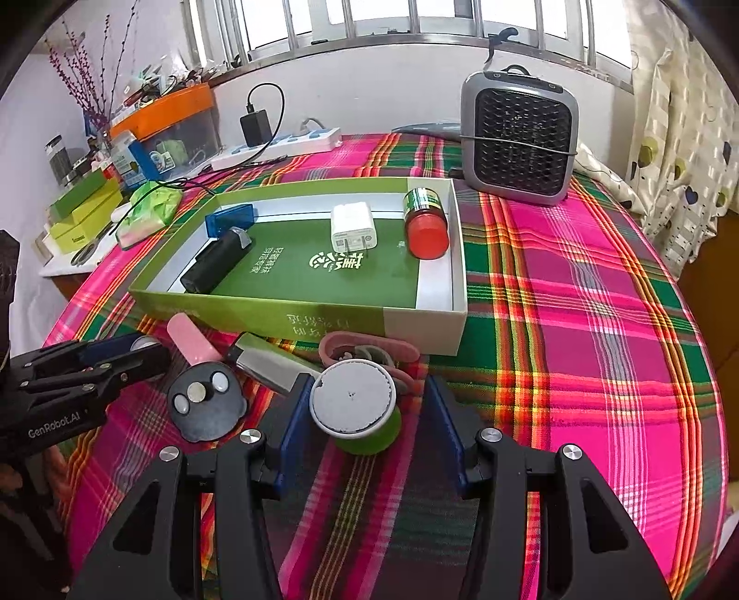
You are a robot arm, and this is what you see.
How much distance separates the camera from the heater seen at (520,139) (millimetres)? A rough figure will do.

196

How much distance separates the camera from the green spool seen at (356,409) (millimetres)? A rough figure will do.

100

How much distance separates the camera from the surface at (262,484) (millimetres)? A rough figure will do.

64

